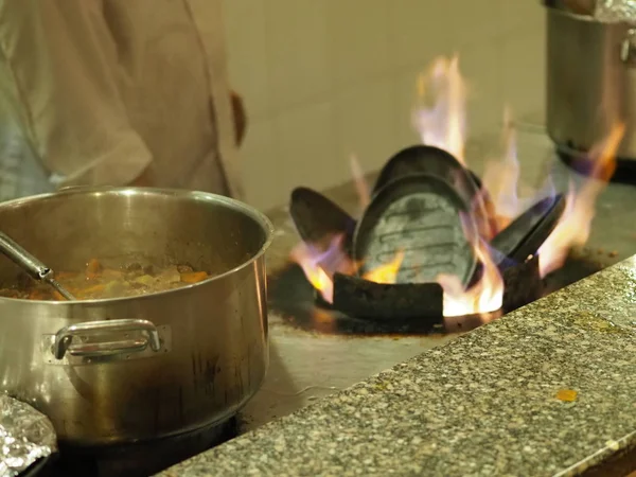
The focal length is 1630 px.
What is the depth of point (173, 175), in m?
2.77
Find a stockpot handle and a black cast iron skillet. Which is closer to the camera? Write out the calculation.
Stockpot handle: pixel (106, 346), depth: about 184.7 cm
Black cast iron skillet: pixel (417, 230), depth: about 250.9 cm
Depths: 184.7 < 250.9
Closer to the camera: stockpot handle
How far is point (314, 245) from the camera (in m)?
2.53
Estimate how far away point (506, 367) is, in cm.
194.8
